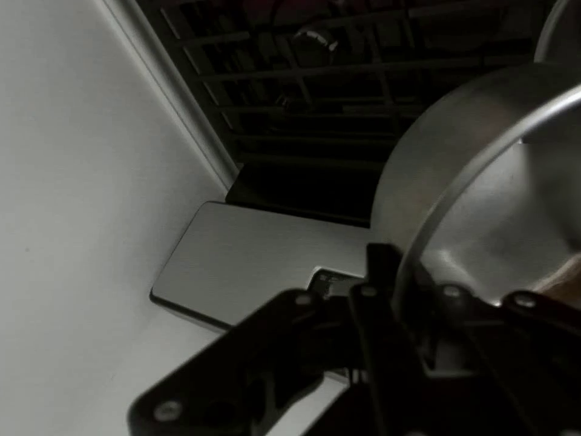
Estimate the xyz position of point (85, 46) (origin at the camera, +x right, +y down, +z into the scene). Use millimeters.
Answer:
(-268, -225, 595)

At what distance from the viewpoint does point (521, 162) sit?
20.8cm

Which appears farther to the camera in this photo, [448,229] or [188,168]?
[188,168]

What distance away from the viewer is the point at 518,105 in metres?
0.12

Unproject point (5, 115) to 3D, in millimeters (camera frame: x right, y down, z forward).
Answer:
(-335, -121, 539)

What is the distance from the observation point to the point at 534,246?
22.1cm

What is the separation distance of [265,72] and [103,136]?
0.25 m

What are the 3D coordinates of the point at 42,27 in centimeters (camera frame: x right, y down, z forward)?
(-30.2, -23.3, 55.9)

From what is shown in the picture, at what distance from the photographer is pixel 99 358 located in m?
0.62

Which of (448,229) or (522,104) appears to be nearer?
(522,104)

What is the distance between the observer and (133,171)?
0.65m

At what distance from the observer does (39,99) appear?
0.56 m

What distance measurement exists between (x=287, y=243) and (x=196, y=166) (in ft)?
0.79

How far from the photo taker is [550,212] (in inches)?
8.47

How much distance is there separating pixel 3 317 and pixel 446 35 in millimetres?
568

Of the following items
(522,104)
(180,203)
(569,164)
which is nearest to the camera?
(522,104)

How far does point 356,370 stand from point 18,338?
1.820ft

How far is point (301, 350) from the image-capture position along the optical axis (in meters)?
0.12

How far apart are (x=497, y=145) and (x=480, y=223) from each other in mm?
113

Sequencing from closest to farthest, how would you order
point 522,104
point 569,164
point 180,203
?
point 522,104, point 569,164, point 180,203

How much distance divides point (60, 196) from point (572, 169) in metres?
0.57

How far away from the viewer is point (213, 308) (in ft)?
1.93

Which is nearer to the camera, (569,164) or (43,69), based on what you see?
(569,164)
